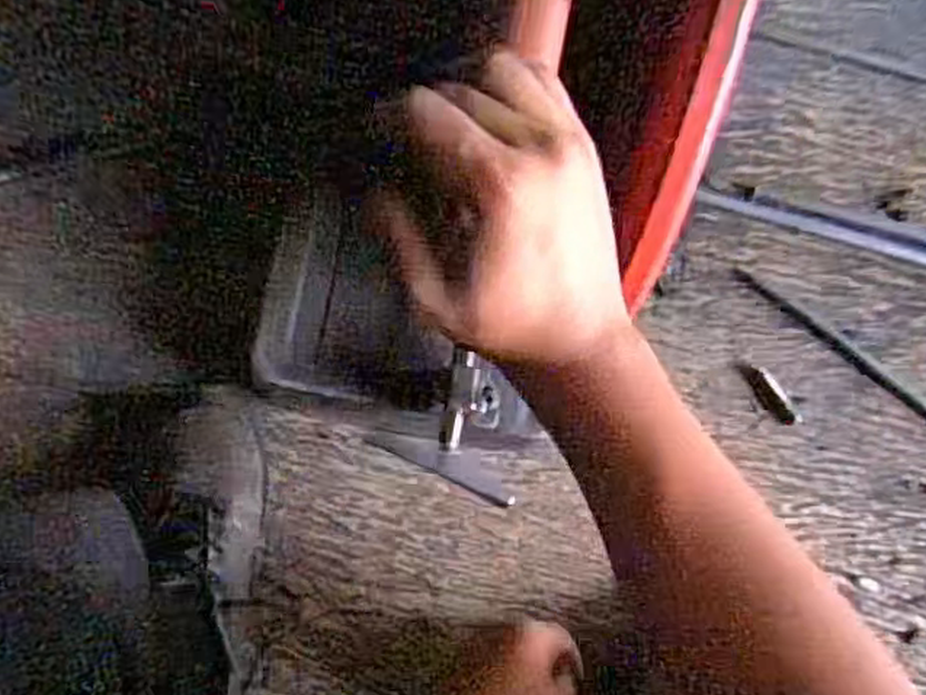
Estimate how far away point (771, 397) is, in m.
0.73
